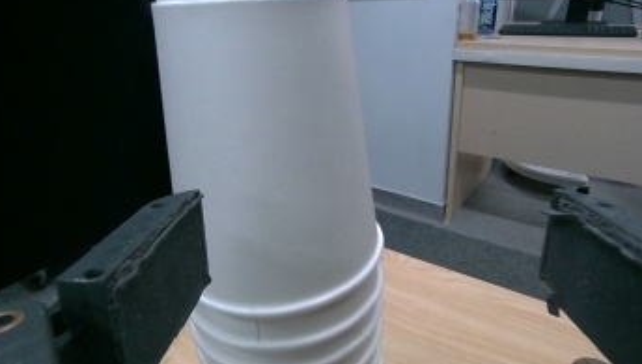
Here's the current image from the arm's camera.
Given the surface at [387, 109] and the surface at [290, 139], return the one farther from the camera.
the surface at [387, 109]
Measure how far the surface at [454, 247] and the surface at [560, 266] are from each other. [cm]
about 154 cm
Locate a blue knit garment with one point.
blue knit garment not visible
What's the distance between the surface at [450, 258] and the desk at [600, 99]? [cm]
about 71 cm
